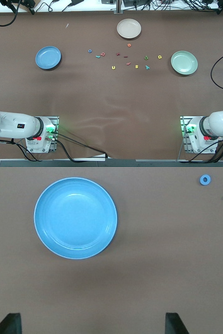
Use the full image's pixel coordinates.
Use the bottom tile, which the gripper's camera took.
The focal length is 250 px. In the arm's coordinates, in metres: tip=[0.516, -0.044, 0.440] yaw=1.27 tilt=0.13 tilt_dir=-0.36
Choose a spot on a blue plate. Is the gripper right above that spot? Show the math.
Blue plate: pixel (75, 218)
Spot straight below the gripper: (106, 213)
Gap right in the image: about -0.075 m
Gap up in the image: about -0.013 m
Image right, in the arm's axes = (cos(yaw), sin(yaw)) = (cos(1.27), sin(1.27)) = (0.296, 0.955)
Image up, in the arm's axes = (-sin(yaw), cos(yaw)) = (-0.955, 0.296)
Move = gap right * image right + gap up * image up = -0.075 * (0.296, 0.955) + (-0.013) * (-0.955, 0.296) = (-0.010, -0.075) m
Target = tip + move = (0.516, -0.044) + (-0.010, -0.075) = (0.506, -0.119) m
Distance to move = sqrt((-0.010)^2 + (-0.075)^2) = 0.076 m
Lined up (within 0.02 m)? 0.076 >= 0.02, so no
